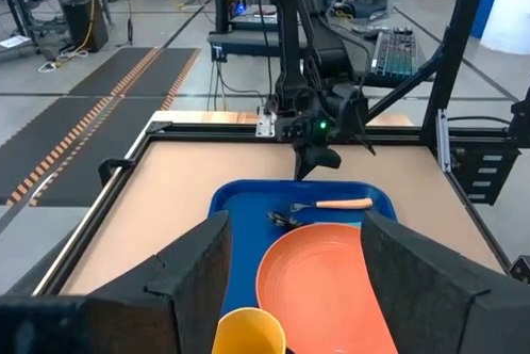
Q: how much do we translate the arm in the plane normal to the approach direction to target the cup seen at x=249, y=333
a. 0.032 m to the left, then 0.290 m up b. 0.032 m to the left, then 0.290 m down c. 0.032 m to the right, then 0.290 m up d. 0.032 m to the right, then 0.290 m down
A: b.
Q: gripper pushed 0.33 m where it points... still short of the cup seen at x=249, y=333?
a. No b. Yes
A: a.
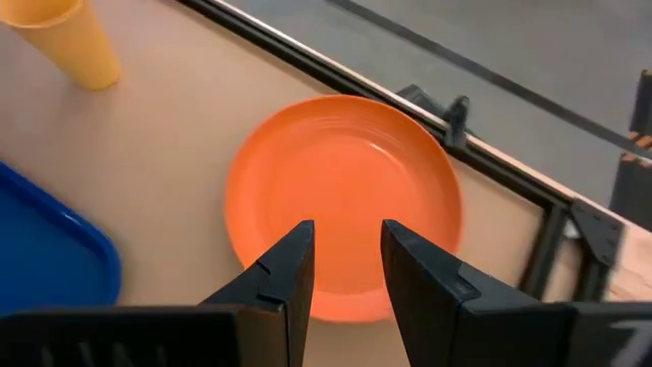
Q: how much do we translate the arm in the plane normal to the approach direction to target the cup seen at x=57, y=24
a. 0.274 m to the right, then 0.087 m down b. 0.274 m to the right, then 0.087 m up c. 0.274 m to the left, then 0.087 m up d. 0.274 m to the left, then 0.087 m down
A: c.
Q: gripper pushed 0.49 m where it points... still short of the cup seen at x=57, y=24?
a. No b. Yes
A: a.
